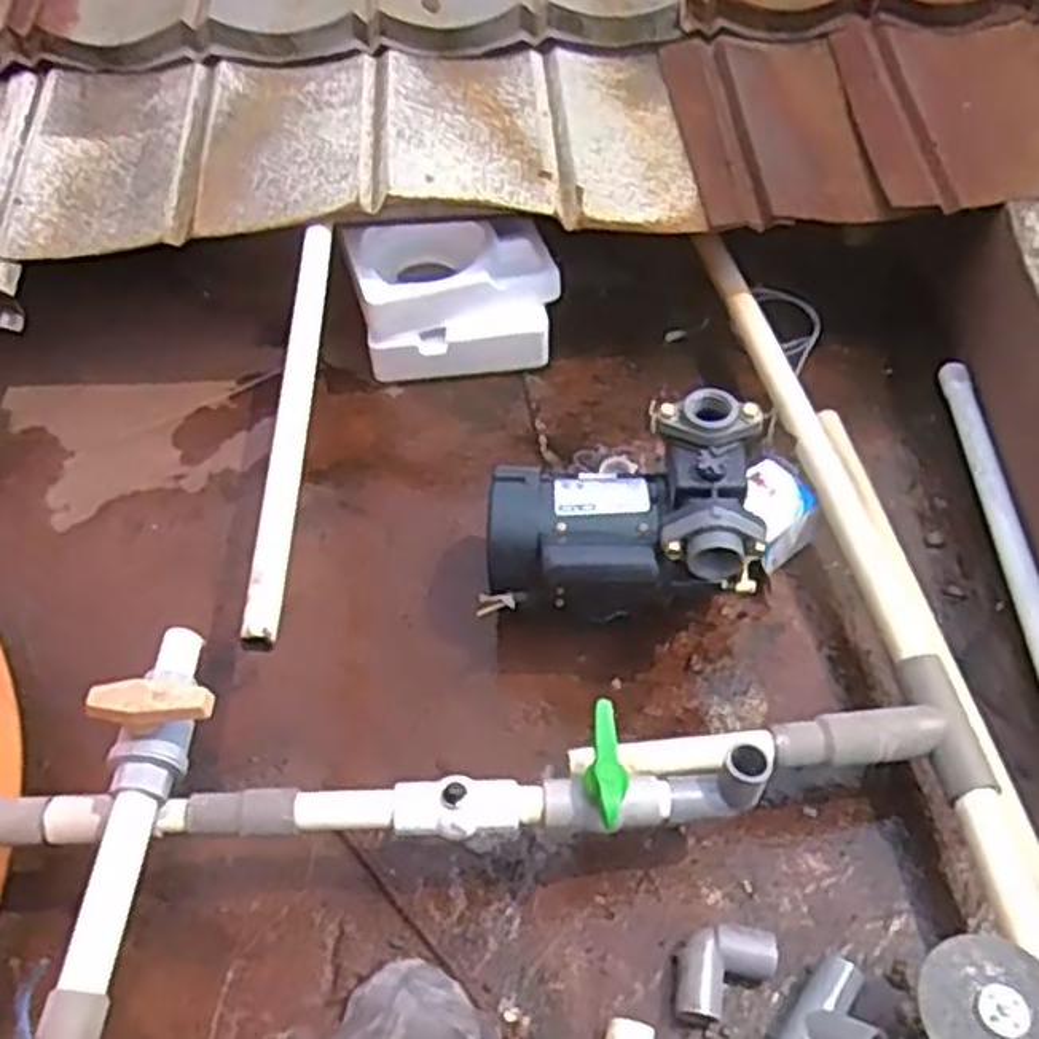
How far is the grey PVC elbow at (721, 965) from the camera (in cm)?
72.7
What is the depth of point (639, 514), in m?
0.804
